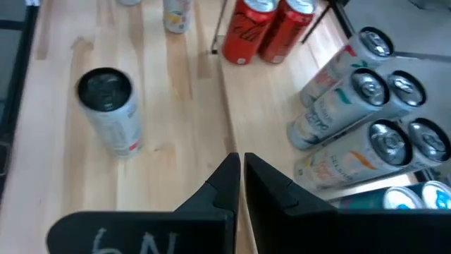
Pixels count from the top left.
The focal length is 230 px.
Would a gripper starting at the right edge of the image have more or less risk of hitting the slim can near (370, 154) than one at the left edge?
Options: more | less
more
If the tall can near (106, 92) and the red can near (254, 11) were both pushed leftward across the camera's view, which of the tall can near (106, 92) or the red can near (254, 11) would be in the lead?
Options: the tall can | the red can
the tall can
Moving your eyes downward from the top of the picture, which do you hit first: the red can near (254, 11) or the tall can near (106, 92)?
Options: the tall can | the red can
the red can
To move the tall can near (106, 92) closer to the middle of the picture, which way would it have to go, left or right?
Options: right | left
right
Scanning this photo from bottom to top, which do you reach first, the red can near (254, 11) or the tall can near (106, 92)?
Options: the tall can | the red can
the tall can
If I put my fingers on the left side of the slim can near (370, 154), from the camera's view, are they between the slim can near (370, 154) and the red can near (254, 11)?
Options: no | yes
yes
